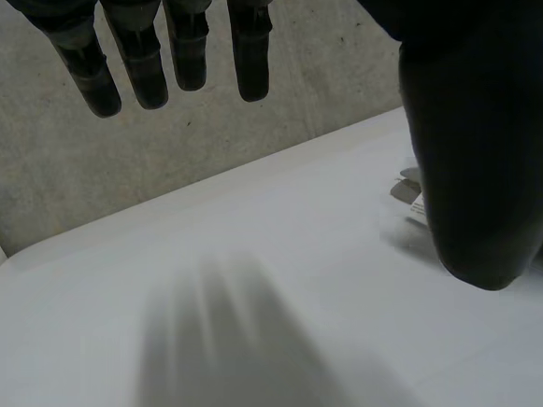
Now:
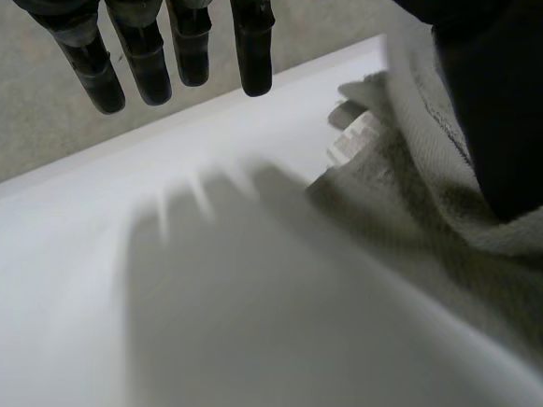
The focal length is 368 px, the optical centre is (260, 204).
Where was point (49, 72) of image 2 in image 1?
[130, 135]
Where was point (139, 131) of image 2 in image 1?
[202, 184]
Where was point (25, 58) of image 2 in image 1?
[113, 123]
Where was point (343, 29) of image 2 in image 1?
[373, 101]
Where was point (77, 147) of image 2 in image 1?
[145, 196]
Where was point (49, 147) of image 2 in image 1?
[123, 196]
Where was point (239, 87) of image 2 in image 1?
[284, 148]
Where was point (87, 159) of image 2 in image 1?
[163, 208]
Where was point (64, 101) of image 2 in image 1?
[140, 158]
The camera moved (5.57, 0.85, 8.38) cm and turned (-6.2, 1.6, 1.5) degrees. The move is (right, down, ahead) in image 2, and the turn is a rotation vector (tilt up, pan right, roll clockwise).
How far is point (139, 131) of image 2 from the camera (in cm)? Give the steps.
Same point in image 1: (202, 184)
Lens distortion: small
Corrected for the turn = (202, 184) rotated by (6.2, -1.6, -1.5) degrees = (190, 145)
Disparity in x = 190 - 139 = 51 px
Pixels from centre = 190 - 260 = -70 px
Depth = (focal length × move right - pixels from centre × move ahead) / disparity = (368 × 5.57 - (-70) × 8.38) / 51 = (2049.76 - (-586.6)) / 51 = 2636.36 / 51 = 51.7 cm
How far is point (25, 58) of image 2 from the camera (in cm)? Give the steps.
Same point in image 1: (113, 123)
Lens distortion: small
Corrected for the turn = (113, 123) rotated by (6.2, -1.6, -1.5) degrees = (94, 83)
Disparity in x = 94 - 25 = 69 px
Pixels from centre = 94 - 260 = -166 px
Depth = (focal length × move right - pixels from centre × move ahead) / disparity = (368 × 5.57 - (-166) × 8.38) / 69 = (2049.76 - (-1391.08)) / 69 = 3440.84 / 69 = 49.9 cm
